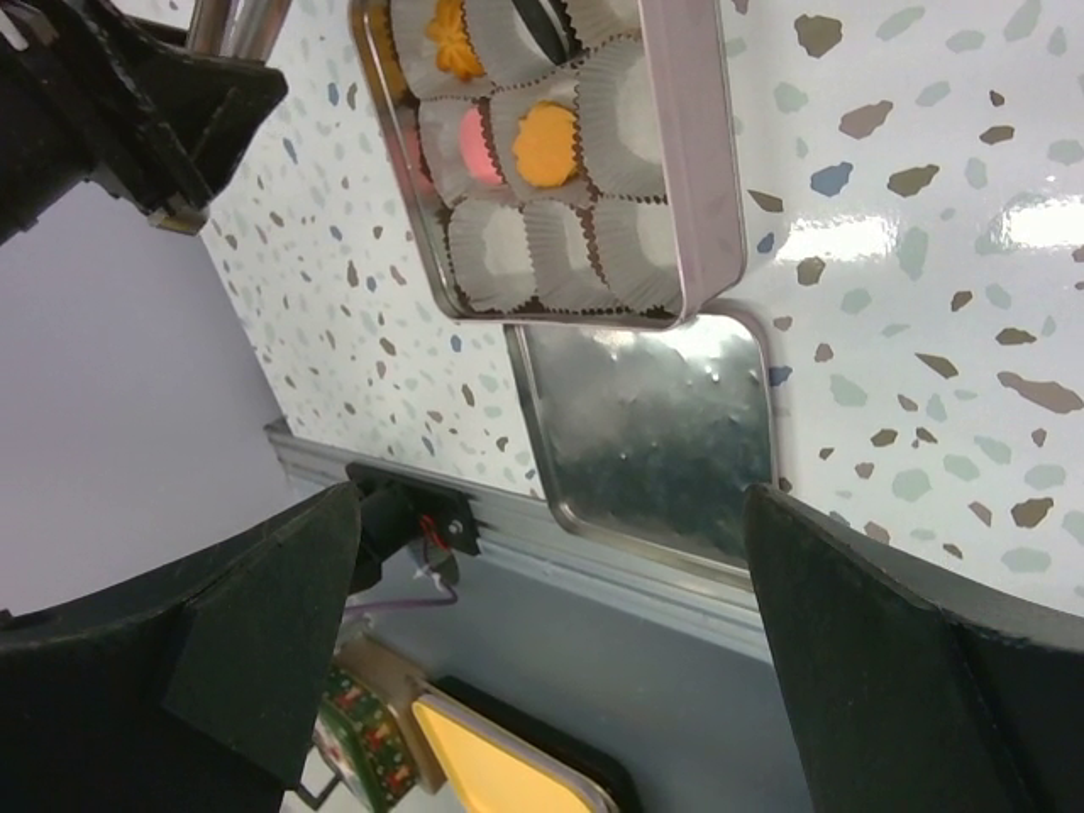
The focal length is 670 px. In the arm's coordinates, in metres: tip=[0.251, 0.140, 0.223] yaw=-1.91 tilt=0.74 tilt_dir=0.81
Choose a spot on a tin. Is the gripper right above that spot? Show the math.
Tin: at (713, 204)
Spot straight below the gripper: (874, 243)
Gap right in the picture ≈ -0.066 m
Gap up in the picture ≈ 0.010 m
Picture right, in the arm's axes = (cos(yaw), sin(yaw)) = (cos(-1.91), sin(-1.91)) = (-0.333, -0.943)
Picture up, in the arm's axes = (-sin(yaw), cos(yaw)) = (0.943, -0.333)
Move = gap right × picture right + gap up × picture up = -0.066 × (-0.333, -0.943) + 0.010 × (0.943, -0.333) = (0.031, 0.059) m
Target = tip + move = (0.251, 0.140) + (0.031, 0.059) = (0.282, 0.199) m
Length of the move = √(0.031² + 0.059²) = 0.067 m
Lined up (within 0.02 m)? 0.067 ≥ 0.02, so no
